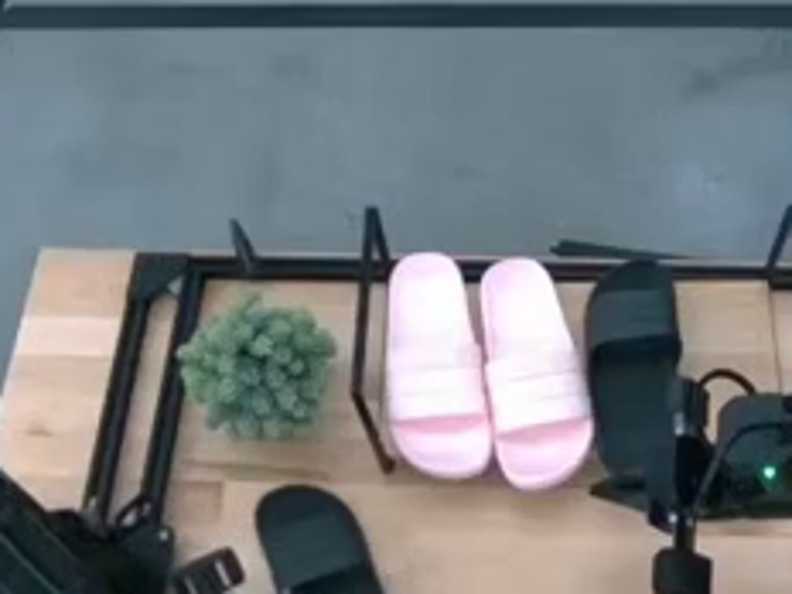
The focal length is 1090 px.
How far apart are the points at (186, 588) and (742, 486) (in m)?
0.44
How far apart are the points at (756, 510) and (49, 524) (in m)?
0.56
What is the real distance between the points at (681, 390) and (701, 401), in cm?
2.5
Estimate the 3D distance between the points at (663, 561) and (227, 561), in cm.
34.4
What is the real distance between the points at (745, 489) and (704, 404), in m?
0.10
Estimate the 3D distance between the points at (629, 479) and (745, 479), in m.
0.11
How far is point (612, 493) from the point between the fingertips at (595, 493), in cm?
2.4
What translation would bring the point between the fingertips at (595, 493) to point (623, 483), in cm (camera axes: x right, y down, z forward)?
2.3, -1.0, -2.4
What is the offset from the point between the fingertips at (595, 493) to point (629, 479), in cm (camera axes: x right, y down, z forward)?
2.8, -1.3, -2.8
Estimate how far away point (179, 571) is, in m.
0.85
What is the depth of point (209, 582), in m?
0.85
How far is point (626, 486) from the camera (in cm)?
93.8
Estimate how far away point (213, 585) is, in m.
0.85
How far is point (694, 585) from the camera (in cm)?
87.9
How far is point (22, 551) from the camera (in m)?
0.66
